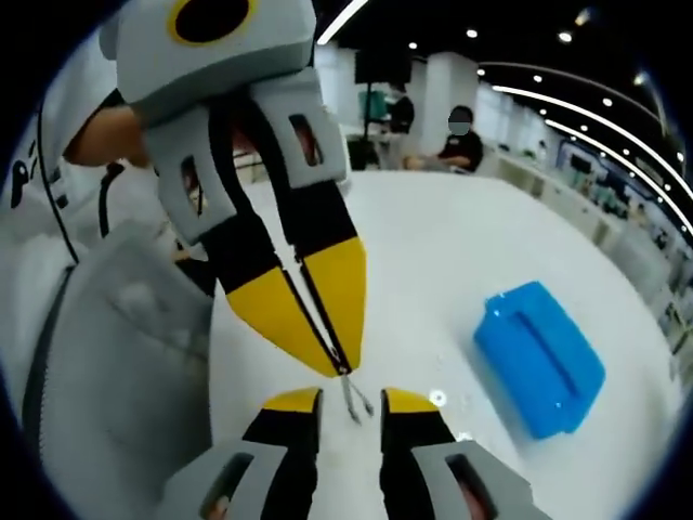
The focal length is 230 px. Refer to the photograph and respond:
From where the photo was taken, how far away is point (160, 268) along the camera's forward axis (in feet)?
0.665

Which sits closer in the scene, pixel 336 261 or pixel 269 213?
pixel 336 261

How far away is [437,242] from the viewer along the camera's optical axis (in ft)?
1.267

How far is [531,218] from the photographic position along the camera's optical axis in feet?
1.780

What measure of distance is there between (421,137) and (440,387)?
4.123m

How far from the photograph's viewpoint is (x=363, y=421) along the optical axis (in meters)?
0.168

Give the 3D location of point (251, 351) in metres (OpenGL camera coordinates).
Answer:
(-0.102, -0.079, -0.215)

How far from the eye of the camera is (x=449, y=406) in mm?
175

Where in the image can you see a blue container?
(540,359)

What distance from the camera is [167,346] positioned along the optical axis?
18.8 centimetres

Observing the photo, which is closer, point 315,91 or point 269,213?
point 315,91

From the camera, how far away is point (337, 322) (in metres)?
0.078

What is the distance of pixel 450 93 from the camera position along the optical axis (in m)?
2.323

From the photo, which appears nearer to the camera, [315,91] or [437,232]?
[315,91]

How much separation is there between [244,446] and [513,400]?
9.71 inches

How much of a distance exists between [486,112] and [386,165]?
11.533 ft

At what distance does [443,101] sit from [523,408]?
12.535ft

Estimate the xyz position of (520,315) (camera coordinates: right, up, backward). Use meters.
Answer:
(0.235, -0.055, -0.249)
